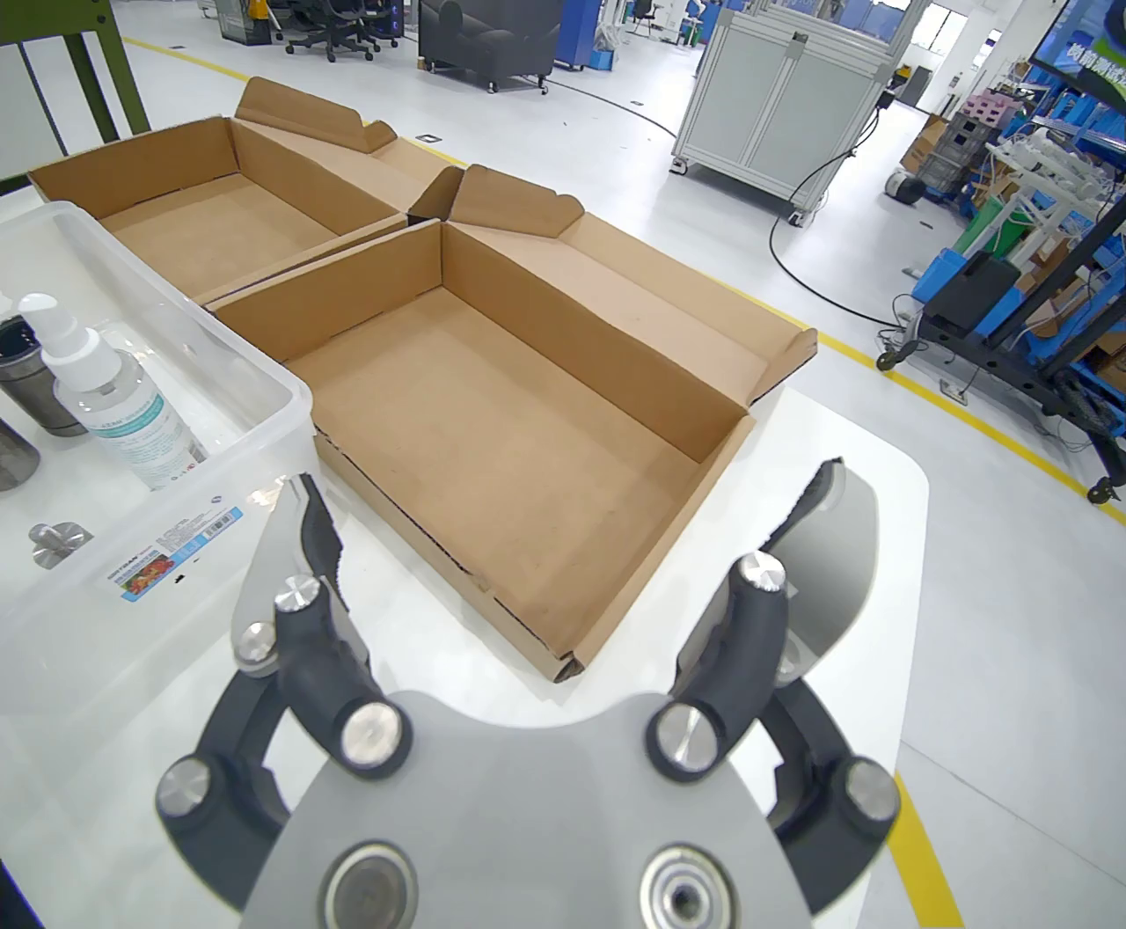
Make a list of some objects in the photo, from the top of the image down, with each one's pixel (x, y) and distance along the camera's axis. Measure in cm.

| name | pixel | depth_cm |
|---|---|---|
| blue cabinet | [579, 18] | 369.8 |
| white wheeled cabinet | [780, 91] | 213.6 |
| open brown cardboard box | [218, 207] | 45.8 |
| white pump spray bottle | [105, 388] | 19.8 |
| open brown cardboard box | [535, 396] | 37.0 |
| clear plastic bin | [89, 640] | 17.8 |

